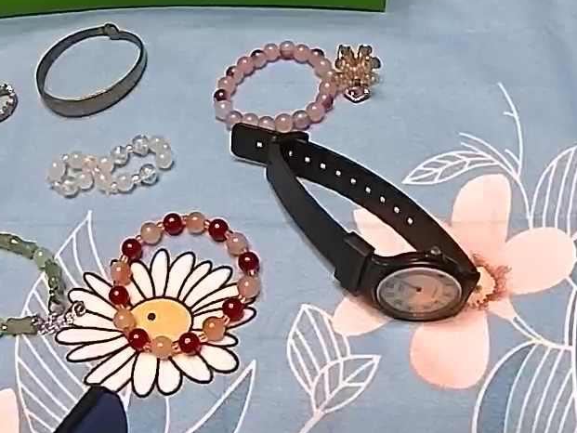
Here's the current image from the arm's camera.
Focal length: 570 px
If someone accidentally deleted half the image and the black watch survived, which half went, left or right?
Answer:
left
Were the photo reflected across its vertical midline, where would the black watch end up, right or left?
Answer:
left
